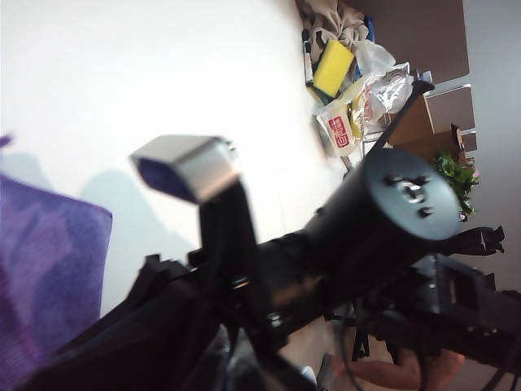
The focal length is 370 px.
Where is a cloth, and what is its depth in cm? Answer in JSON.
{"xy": [45, 277], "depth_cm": 25.2}
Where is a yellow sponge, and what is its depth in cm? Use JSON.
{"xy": [334, 67], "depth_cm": 82.8}
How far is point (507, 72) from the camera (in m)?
2.620
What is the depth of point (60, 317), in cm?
25.5
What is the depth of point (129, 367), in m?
0.162
